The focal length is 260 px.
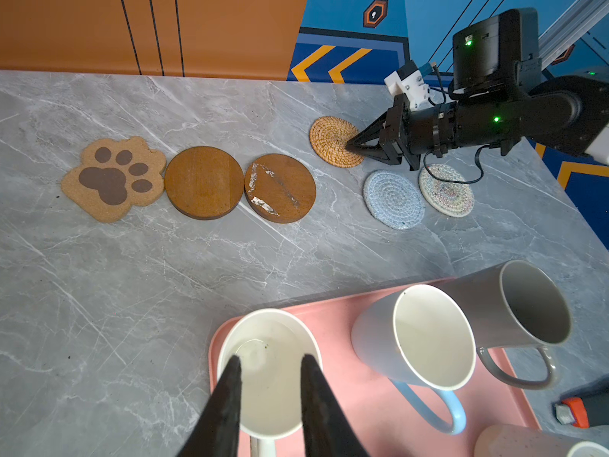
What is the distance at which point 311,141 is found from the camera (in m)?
0.443

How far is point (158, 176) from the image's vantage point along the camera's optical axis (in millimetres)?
327

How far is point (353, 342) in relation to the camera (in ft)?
1.063

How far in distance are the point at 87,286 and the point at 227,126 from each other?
11.31 inches

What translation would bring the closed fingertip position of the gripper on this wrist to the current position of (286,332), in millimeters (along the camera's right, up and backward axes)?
(-5, -42, -148)

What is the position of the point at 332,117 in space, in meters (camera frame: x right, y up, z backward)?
(0.048, 0.194, -0.484)

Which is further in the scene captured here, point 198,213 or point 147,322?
point 198,213

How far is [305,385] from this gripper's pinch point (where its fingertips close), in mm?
17

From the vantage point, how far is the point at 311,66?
518 mm

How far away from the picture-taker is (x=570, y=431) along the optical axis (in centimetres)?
38.4

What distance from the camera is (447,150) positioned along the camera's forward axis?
365mm

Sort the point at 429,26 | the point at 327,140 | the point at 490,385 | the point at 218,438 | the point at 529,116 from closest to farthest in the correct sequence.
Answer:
1. the point at 218,438
2. the point at 529,116
3. the point at 490,385
4. the point at 327,140
5. the point at 429,26

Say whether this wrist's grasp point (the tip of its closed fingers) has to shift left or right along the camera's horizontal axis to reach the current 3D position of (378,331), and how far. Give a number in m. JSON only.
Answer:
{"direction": "right", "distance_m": 0.083}

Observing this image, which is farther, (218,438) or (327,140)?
(327,140)

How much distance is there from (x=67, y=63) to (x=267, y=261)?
44.4cm

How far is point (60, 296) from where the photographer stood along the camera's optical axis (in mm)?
246

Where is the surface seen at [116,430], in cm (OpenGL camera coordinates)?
(-17.8, -17.9, -22.4)

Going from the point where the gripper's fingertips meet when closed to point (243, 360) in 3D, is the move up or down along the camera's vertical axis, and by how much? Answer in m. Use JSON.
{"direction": "down", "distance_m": 0.084}

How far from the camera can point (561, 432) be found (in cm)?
38.0

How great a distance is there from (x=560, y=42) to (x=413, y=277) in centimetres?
64.3

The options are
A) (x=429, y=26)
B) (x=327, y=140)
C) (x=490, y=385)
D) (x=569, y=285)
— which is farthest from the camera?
(x=429, y=26)

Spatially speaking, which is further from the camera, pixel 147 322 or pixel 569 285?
pixel 569 285

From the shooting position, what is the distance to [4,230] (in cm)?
24.9

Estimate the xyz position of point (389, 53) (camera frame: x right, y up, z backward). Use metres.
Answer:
(0.172, 0.339, -0.554)

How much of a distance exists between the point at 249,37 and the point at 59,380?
0.515 metres

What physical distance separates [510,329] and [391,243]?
0.167 m

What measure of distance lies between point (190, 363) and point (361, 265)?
0.818ft
